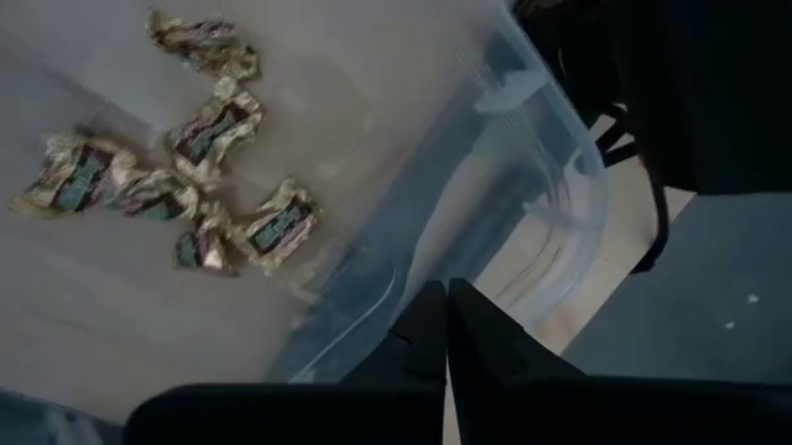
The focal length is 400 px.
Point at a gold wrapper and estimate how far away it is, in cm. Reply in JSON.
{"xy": [224, 127], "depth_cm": 21.6}
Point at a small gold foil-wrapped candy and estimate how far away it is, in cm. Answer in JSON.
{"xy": [270, 233], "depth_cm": 24.0}
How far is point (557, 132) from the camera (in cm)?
24.3
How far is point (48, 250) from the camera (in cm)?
22.3
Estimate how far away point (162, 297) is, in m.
0.243
